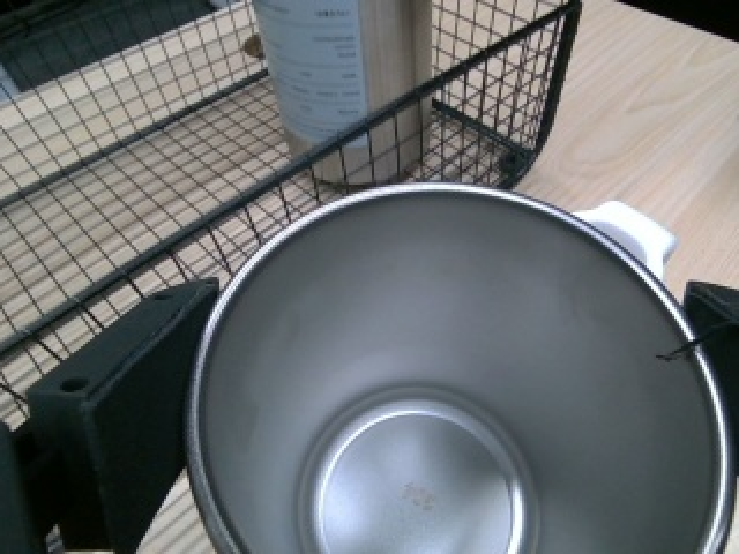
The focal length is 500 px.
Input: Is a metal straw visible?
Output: Nope
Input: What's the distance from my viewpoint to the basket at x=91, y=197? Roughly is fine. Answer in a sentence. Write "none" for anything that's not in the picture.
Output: The basket at x=91, y=197 has a depth from the camera of 31 centimeters.
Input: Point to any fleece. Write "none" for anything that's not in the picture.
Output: none
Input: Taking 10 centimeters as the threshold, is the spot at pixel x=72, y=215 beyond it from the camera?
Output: Yep
